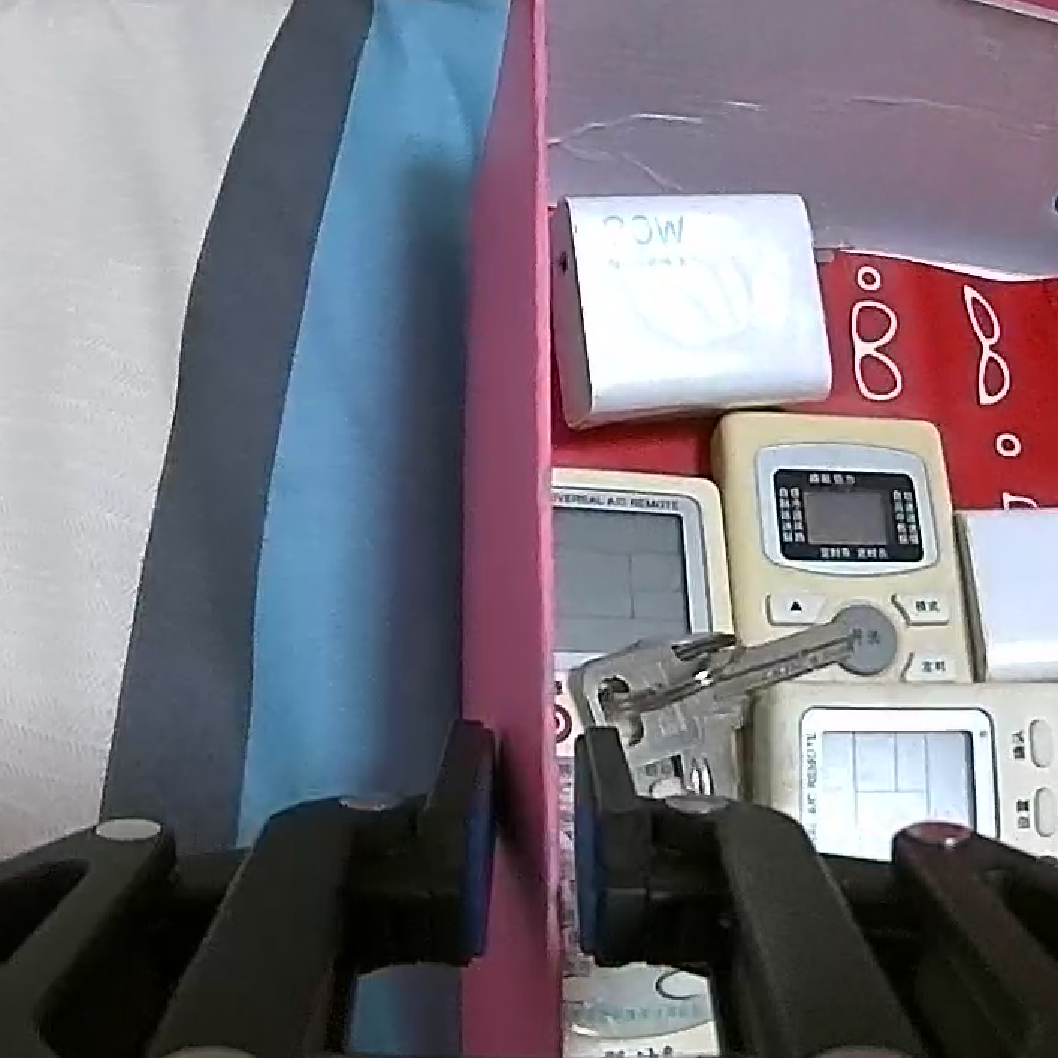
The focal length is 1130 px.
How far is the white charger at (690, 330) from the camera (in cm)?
26.2
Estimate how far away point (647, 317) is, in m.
0.24
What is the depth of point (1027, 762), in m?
0.20
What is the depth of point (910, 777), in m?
0.20
